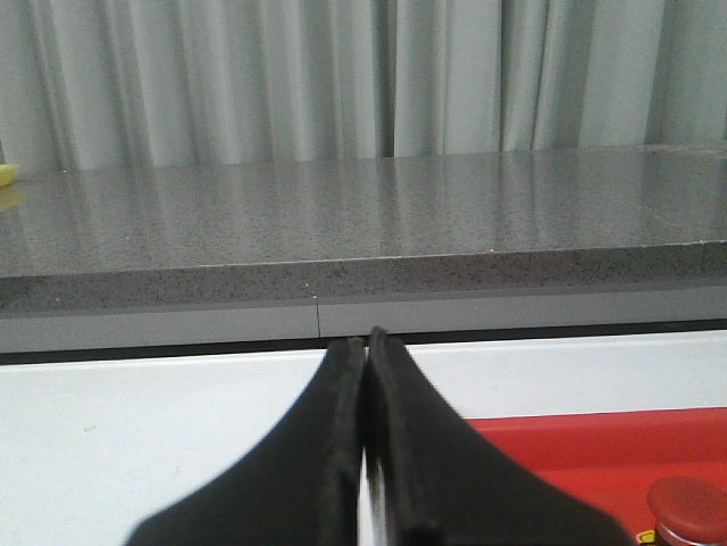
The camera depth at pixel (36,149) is 1.118m.
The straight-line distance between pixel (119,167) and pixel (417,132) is 0.621m.
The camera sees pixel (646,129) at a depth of 1.145m.
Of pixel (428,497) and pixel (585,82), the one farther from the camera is pixel (585,82).
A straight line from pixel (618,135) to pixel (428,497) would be 1.239m long.
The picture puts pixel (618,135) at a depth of 1.160m.
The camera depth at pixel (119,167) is 1.164m.
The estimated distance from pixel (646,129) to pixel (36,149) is 1.229m.
